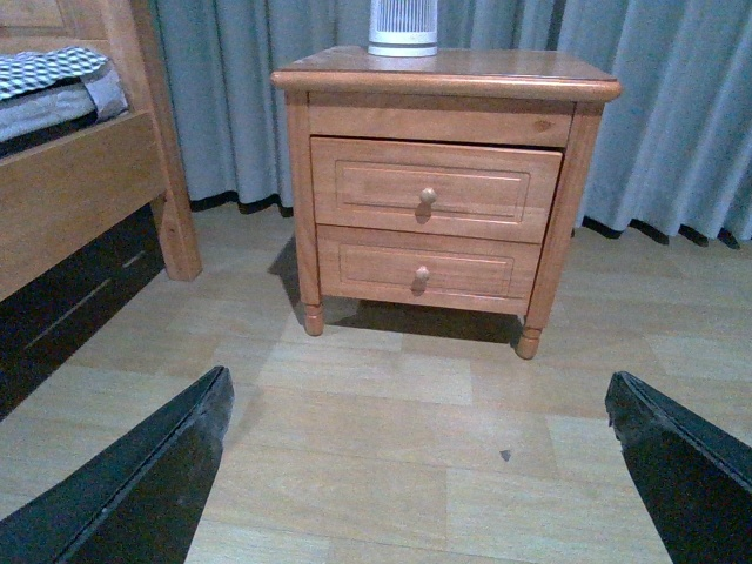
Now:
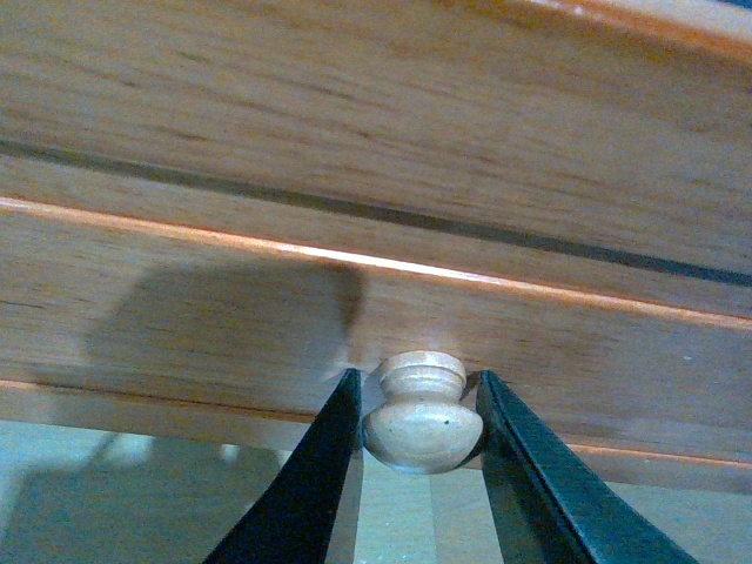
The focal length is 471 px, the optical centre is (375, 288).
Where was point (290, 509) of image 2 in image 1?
on the gripper
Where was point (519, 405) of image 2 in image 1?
on the gripper
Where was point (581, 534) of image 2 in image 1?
on the gripper
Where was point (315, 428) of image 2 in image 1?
on the gripper
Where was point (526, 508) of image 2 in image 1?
on the gripper
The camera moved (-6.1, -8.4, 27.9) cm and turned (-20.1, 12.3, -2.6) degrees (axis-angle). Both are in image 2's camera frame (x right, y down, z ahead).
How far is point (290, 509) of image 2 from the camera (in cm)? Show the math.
In image 1: it moves with the camera, so can't triangulate
Estimated depth ≈ 6.3 cm
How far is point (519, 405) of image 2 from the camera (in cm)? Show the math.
In image 1: it moves with the camera, so can't triangulate
Estimated depth ≈ 8.3 cm
